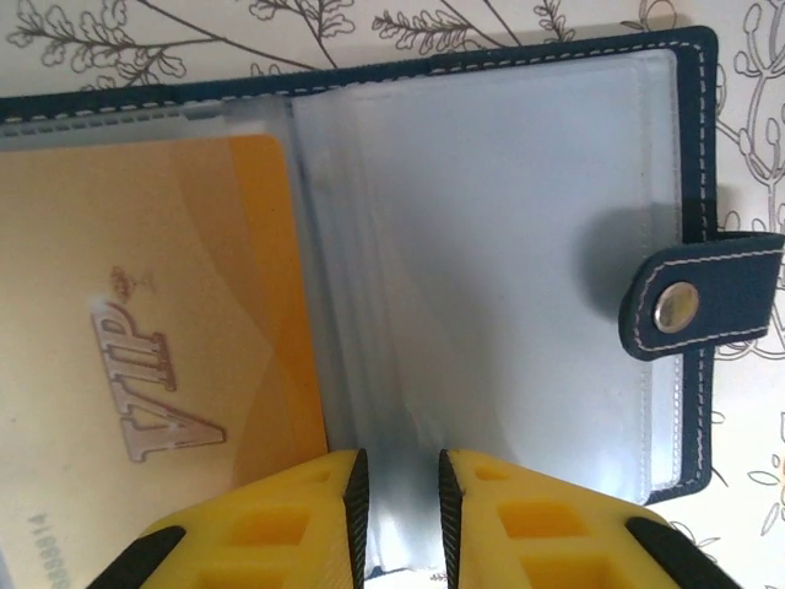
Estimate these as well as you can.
Should the camera pan left to bring the gold-orange VIP credit card at [160, 356] to the centre of the shot? Return JSON. -> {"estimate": "yes"}
If someone wants the gripper to back off from the gold-orange VIP credit card at [160, 356], which way, right or left, should they move it in the camera's view? Return JSON. -> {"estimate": "right"}
To set a cup down as far from the card holder at [515, 246] as possible, which side of the image should it go on, right or left? Return JSON. -> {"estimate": "left"}
